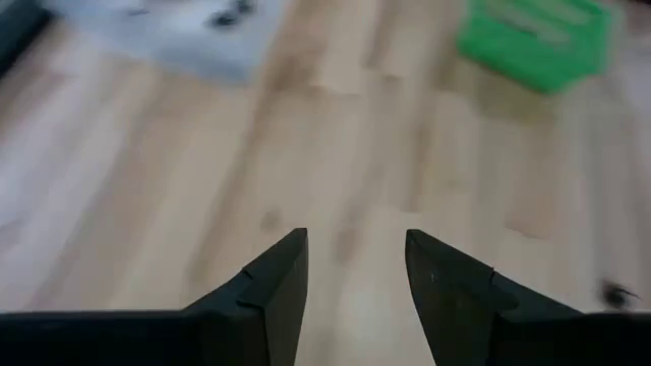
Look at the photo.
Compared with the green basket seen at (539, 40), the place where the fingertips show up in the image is lower.
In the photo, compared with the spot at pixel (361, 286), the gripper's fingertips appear higher.
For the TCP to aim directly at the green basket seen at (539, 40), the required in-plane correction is 20.6 centimetres right and 8.2 centimetres up.
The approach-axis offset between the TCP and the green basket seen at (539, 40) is 27.1 centimetres.
